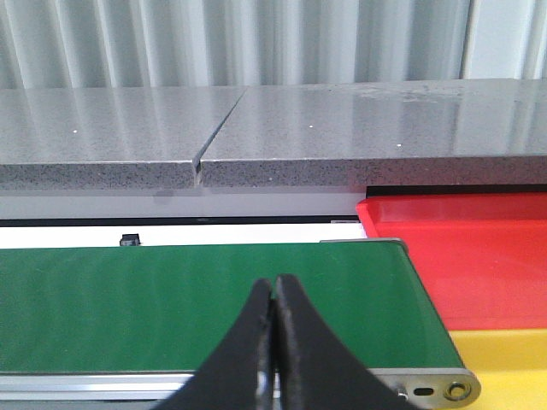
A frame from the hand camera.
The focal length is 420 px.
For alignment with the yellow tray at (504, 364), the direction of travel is right.
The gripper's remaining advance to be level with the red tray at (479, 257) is 306mm.
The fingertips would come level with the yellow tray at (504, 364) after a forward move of 150mm.
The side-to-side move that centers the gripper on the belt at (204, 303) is 50mm left.
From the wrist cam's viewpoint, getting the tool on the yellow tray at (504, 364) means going down.
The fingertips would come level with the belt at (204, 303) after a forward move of 159mm.
